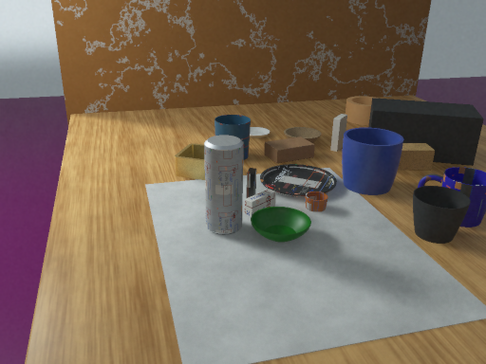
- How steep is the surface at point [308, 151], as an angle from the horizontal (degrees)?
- 89 degrees
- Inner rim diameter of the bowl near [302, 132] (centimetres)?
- 7 centimetres
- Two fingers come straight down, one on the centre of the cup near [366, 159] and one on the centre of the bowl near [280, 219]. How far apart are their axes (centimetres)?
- 24 centimetres
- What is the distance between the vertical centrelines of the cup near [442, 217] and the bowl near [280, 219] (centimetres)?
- 22 centimetres
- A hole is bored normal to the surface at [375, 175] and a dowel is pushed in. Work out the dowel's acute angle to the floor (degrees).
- 6 degrees
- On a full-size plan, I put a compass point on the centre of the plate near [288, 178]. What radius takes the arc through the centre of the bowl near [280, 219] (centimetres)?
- 18 centimetres
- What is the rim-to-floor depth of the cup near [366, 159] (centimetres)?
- 9 centimetres
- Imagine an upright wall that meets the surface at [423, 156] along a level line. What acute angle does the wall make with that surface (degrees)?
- 0 degrees
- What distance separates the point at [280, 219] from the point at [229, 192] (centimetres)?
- 10 centimetres
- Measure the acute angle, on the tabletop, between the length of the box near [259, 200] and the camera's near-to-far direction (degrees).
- 44 degrees
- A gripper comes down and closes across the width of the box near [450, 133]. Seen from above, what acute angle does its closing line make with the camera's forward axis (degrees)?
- 13 degrees
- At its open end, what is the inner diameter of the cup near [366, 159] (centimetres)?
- 9 centimetres
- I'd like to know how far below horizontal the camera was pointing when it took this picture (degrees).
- 24 degrees
